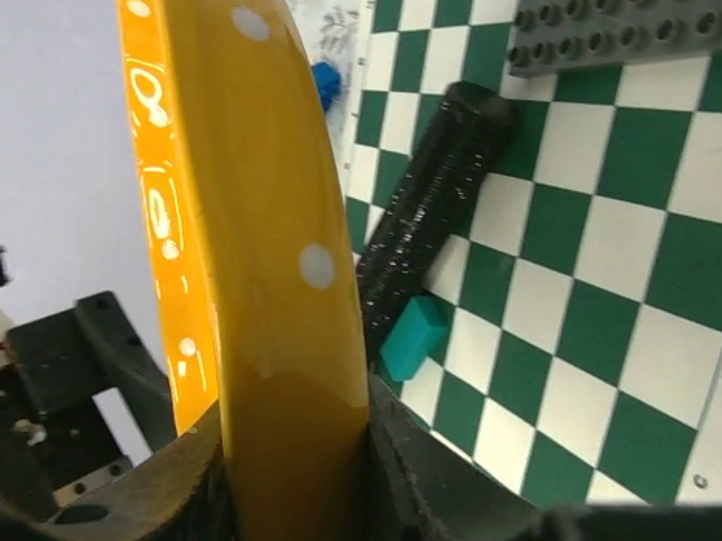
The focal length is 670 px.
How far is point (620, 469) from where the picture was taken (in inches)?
10.89

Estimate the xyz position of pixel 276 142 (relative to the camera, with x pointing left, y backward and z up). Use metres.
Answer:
(0.013, -0.100, 0.019)

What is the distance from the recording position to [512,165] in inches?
13.36

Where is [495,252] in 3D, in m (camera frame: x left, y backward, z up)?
(-0.068, -0.347, 0.009)

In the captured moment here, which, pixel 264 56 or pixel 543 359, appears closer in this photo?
pixel 264 56

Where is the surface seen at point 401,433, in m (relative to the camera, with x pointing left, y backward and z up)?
(-0.006, -0.104, -0.026)

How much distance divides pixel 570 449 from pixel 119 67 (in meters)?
0.72

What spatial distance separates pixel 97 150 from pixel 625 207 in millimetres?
680

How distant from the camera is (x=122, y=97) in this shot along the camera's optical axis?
0.81 m

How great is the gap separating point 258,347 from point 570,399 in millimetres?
237

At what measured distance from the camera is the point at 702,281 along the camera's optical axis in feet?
0.82

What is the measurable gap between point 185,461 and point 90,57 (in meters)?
0.81

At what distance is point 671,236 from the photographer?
26.2cm

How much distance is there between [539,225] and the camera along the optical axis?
0.32 m

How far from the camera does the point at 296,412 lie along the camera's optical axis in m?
0.10

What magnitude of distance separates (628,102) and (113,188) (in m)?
0.67

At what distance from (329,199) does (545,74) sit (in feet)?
0.81

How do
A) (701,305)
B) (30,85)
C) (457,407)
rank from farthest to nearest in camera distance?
(30,85) → (457,407) → (701,305)

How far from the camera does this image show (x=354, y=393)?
10.6cm

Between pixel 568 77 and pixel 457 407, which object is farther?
pixel 457 407

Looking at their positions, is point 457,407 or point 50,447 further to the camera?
point 457,407

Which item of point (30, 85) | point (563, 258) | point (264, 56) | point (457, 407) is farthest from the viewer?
point (30, 85)

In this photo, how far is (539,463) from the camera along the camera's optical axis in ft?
1.04
